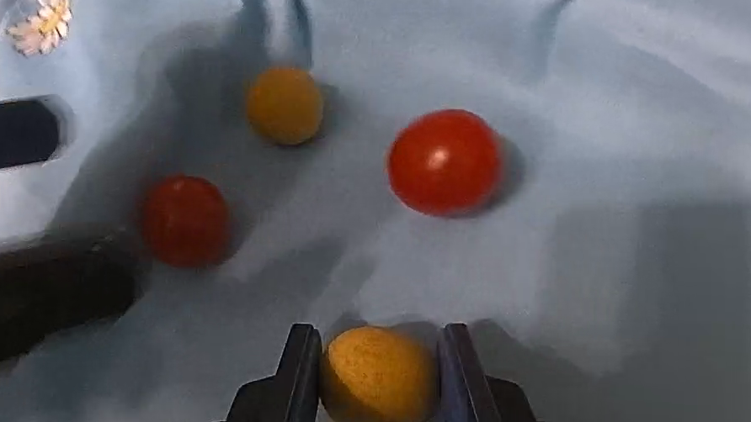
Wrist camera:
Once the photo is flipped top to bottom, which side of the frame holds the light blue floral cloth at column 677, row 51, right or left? right
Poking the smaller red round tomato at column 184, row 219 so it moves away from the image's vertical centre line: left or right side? right
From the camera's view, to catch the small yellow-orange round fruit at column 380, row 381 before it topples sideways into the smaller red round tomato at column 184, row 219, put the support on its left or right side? left
